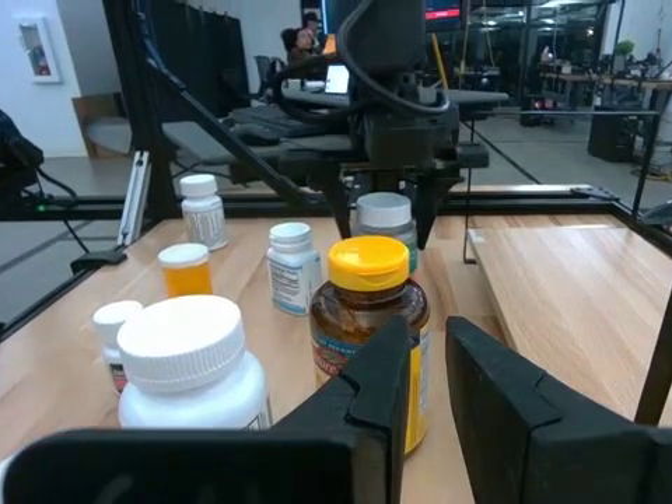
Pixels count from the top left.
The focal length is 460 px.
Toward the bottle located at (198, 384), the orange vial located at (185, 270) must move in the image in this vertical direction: down.
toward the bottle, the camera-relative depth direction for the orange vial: closer
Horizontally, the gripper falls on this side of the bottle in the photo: right
